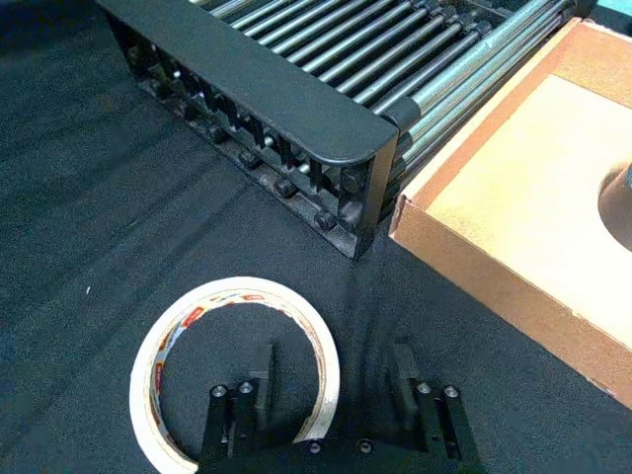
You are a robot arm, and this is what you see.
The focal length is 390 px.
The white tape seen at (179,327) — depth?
18.8 centimeters
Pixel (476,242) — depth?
21.4 centimeters
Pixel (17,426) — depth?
16.9 centimeters
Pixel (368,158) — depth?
13.4 centimeters
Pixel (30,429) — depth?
16.8 centimeters
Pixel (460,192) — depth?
23.1 centimeters
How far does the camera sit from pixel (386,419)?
16.9 centimeters
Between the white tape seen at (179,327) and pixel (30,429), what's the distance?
7.3 centimeters
